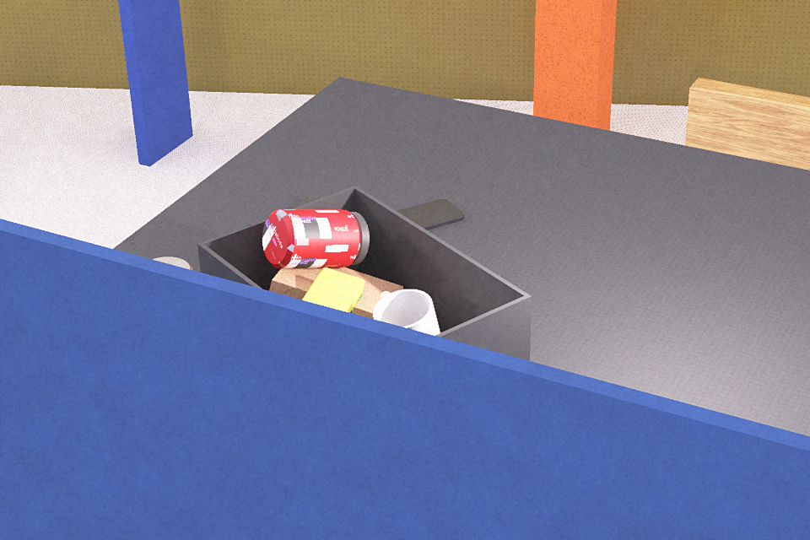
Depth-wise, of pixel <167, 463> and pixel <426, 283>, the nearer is pixel <167, 463>.
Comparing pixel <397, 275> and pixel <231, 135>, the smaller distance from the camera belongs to pixel <397, 275>.
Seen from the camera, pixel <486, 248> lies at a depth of 2.36 m.
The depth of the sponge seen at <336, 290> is 1.99 m.
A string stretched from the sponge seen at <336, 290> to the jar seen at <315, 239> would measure 0.09 m.
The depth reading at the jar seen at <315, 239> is 2.03 m.
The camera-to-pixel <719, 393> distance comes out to 2.02 m.
